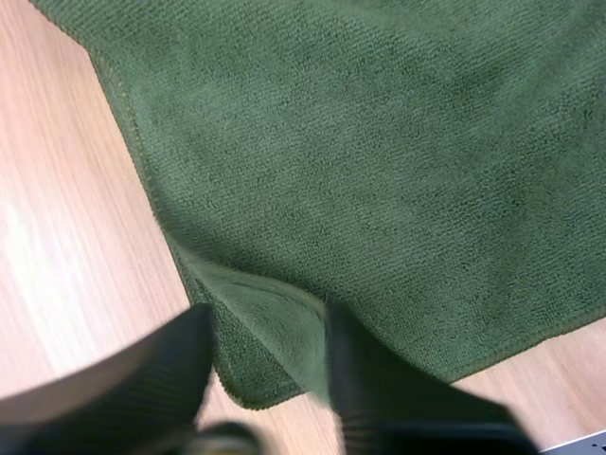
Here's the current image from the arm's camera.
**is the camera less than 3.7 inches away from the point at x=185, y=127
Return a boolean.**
false

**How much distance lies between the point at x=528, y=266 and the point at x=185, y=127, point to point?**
The point at x=185, y=127 lies at a distance from the point at x=528, y=266 of about 7.1 inches.

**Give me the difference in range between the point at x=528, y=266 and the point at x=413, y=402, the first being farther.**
With the point at x=413, y=402 set to zero depth, the point at x=528, y=266 sits at 4.3 inches.

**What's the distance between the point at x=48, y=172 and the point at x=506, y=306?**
Taking depth into account, the point at x=48, y=172 and the point at x=506, y=306 are 9.7 inches apart.

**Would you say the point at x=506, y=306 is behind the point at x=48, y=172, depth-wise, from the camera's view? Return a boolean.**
false

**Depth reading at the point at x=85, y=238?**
The depth of the point at x=85, y=238 is 7.8 inches.

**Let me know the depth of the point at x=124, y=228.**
The image puts the point at x=124, y=228 at a depth of 7.7 inches.

